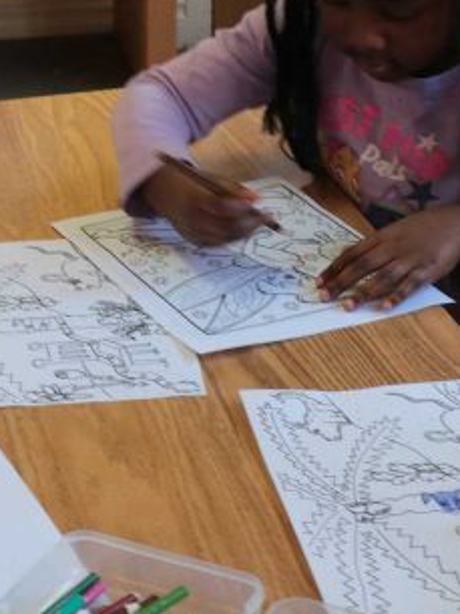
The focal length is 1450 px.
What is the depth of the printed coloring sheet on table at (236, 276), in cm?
122.9
